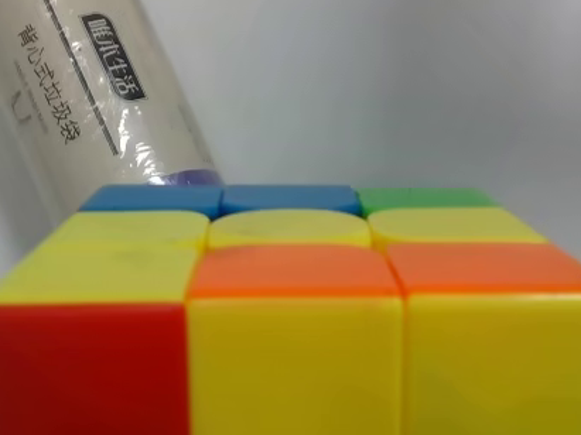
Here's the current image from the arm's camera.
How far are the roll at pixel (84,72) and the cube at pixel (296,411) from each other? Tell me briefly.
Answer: Approximately 21.8 cm.
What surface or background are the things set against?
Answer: They are set against a plain, pale grey surface.
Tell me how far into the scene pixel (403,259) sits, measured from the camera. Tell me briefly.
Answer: The depth is 8.2 cm.
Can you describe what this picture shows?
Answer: A close-up of a colorful puzzle cube with yellow, orange, red, blue and green pieces, with a white roll in plastic packaging with Chinese writing behind it, against a plain pale grey background.
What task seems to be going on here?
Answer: The task isn't clear from this photo, but the camera is very close to a puzzle cube, which may be being held or approached.
